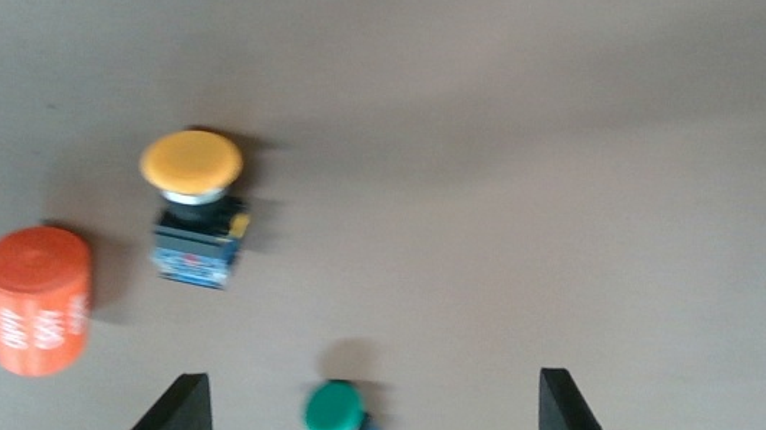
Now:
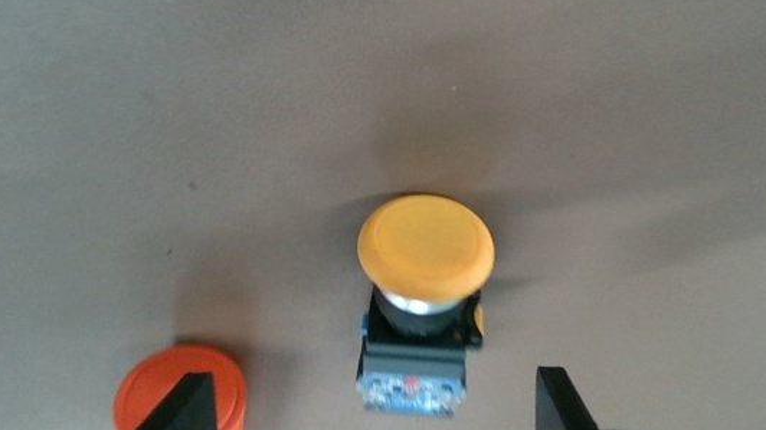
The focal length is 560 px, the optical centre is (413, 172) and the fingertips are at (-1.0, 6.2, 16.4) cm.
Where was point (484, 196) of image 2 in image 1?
[246, 136]
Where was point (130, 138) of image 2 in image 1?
[8, 69]
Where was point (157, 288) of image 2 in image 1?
[29, 179]
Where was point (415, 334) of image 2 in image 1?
[186, 221]
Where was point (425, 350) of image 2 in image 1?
[194, 234]
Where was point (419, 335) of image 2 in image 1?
[189, 223]
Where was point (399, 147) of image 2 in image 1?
[188, 95]
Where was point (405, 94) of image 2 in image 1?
[186, 61]
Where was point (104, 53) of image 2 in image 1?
out of view
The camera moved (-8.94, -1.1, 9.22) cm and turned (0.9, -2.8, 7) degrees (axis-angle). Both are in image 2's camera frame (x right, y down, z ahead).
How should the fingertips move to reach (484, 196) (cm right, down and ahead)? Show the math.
Same point in image 1: (246, 136)
Lens distortion: small
Without the rotation = (246, 136) rotated by (-0.9, 2.8, -7) degrees = (273, 164)
Parallax in x = 273 - 484 = -211 px
Pixels from centre = 273 - 413 = -140 px
Depth = (focal length * move right - pixels from centre * move ahead) / parallax = (560 * (-8.94) - (-140) * 9.22) / (-211) = (-5006.4 - (-1290.8)) / (-211) = -3715.6 / (-211) = 17.6 cm
Right of the camera = (x - centre x) * depth / focal length = (484 - 413) * 17.6 / 560 = 2.2 cm
Down from the camera = (y - centre y) * depth / focal length = (196 - 172) * 17.6 / 560 = 0.8 cm
Offset = (right, down, depth) - fingertips = (2.2, 0.8, 17.6) - (-1.0, 6.2, 16.4) = (3.2, -5.4, 1.2) cm
Between the fingers? no
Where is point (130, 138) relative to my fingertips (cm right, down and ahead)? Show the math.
Same point in image 1: (8, 69)
Lens distortion: small
Without the rotation = (8, 69) rotated by (-0.9, 2.8, -7) degrees = (40, 128)
Parallax in x = 40 - 130 = -90 px
Pixels from centre = 40 - 413 = -373 px
Depth = (focal length * move right - pixels from centre * move ahead) / parallax = (560 * (-8.94) - (-373) * 9.22) / (-90) = (-5006.4 - (-3439.06)) / (-90) = -1567.34 / (-90) = 17.4 cm
Right of the camera = (x - centre x) * depth / focal length = (130 - 413) * 17.4 / 560 = -8.8 cm
Down from the camera = (y - centre y) * depth / focal length = (138 - 172) * 17.4 / 560 = -1.1 cm
Offset = (right, down, depth) - fingertips = (-8.8, -1.1, 17.4) - (-1.0, 6.2, 16.4) = (-7.8, -7.3, 1.0) cm
Between the fingers? no
